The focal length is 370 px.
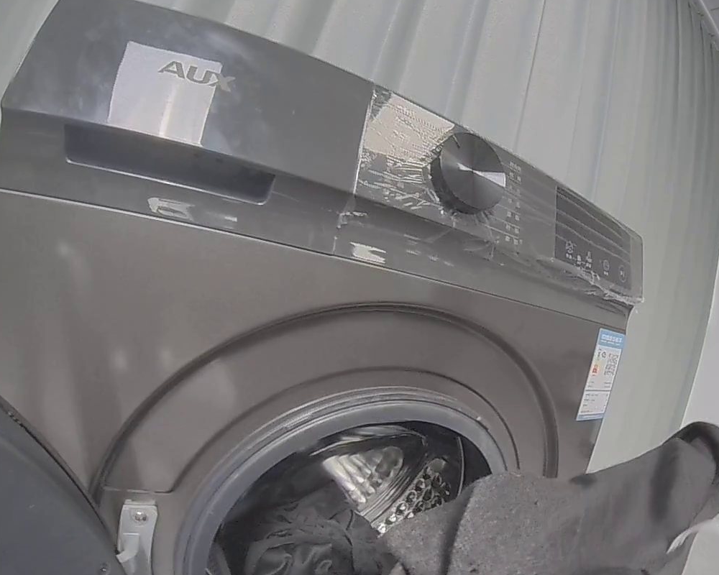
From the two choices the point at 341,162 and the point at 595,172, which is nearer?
the point at 341,162

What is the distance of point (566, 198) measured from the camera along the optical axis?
320 mm

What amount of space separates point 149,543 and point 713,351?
8.853 ft

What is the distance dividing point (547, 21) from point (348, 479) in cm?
139.7

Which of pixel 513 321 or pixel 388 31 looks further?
pixel 388 31

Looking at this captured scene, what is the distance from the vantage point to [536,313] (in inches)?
12.28

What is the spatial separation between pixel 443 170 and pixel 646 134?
1586 mm

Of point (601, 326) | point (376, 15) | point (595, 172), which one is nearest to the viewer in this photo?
point (601, 326)

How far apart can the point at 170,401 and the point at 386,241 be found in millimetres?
172

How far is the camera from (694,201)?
1447 mm

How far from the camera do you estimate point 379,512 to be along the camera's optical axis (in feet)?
2.050

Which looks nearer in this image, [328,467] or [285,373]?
[285,373]

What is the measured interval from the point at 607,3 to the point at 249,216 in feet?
5.647

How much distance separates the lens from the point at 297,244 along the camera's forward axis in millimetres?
234

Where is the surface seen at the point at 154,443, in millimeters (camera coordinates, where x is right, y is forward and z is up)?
(-136, 222, -95)

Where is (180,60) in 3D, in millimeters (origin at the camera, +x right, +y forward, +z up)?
(-108, 198, 130)

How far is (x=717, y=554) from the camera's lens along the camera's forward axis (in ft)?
2.437

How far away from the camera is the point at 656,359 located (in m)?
1.422

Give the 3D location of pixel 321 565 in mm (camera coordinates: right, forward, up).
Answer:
(-68, 419, -359)

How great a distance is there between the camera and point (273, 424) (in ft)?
0.818

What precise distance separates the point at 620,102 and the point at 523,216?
4.470 feet

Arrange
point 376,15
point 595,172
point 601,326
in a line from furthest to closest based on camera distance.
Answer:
point 595,172 → point 376,15 → point 601,326

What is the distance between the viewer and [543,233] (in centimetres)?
30.1
